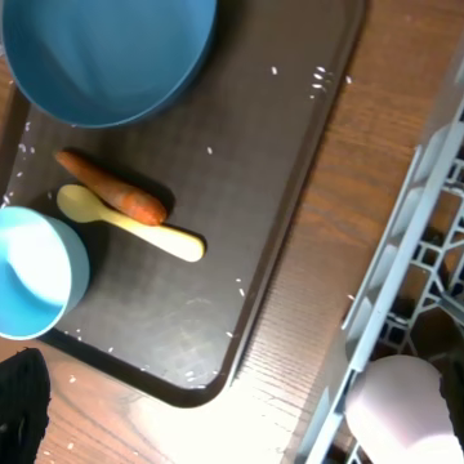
Input: If this photo were printed on thin paper and viewed from the back against a light, which side would the bowl at (x=26, y=266) be on, right or left?
Output: Right.
Input: Because of the bowl at (x=26, y=266), which side of the frame is the safe lane, right or left?
Output: Right.
